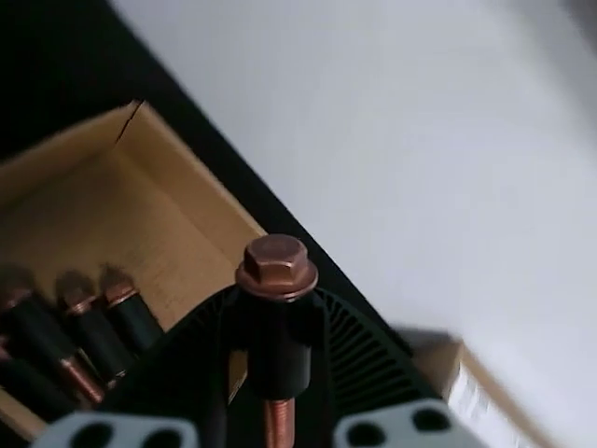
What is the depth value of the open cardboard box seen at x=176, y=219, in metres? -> 0.28
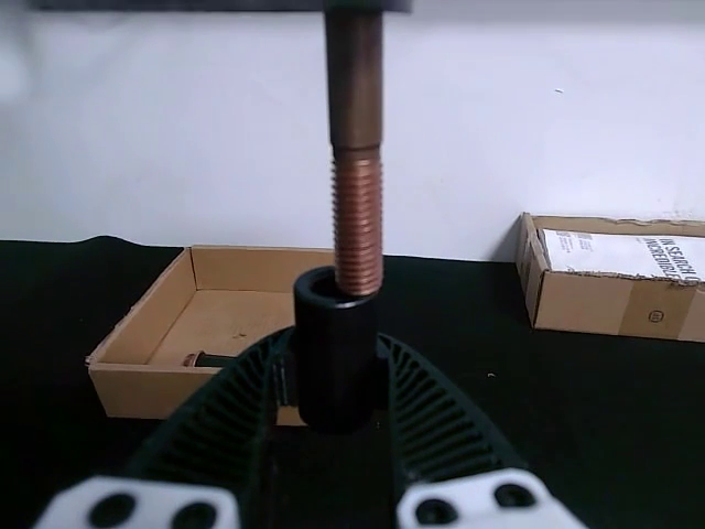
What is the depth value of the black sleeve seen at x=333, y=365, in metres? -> 0.11
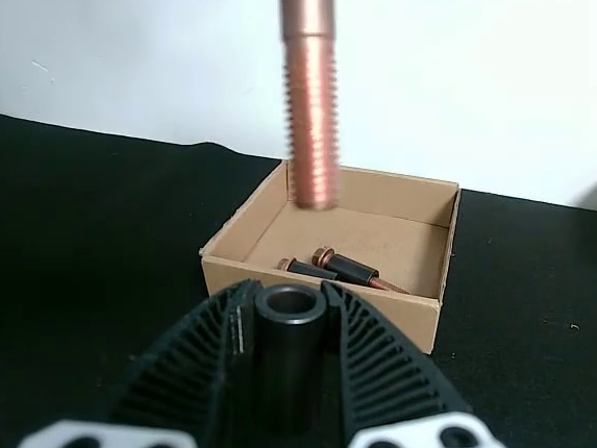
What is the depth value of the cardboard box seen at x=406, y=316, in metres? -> 0.28
